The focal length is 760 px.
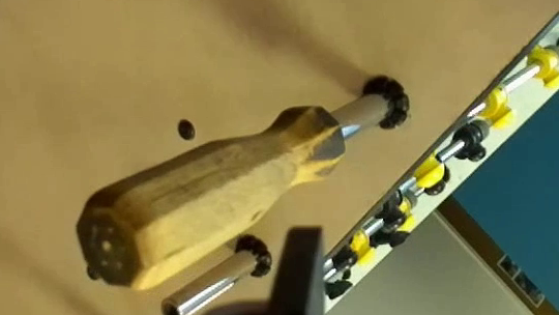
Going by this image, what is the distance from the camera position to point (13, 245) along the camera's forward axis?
0.63 m

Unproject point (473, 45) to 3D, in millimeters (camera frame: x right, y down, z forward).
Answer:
(94, -54, 358)

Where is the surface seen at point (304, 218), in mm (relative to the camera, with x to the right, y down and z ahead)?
(16, 36, 450)

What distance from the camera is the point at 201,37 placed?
0.45 metres

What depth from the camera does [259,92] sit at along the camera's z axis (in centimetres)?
44.1

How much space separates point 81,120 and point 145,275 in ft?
0.97

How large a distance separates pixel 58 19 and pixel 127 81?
0.06m

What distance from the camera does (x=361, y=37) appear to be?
0.39 m

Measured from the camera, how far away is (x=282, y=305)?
126 mm

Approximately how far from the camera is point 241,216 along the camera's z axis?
297mm

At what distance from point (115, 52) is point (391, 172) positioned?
19.8cm

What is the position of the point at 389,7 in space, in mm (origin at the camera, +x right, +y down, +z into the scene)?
(55, -75, 378)

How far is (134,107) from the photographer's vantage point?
502 mm

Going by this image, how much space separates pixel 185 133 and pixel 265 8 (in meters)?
0.11

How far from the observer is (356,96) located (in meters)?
0.41

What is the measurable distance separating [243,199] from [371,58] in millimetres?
132

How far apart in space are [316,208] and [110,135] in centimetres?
16.1

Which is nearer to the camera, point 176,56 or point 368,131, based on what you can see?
point 368,131

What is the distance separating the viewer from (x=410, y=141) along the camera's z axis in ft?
1.29
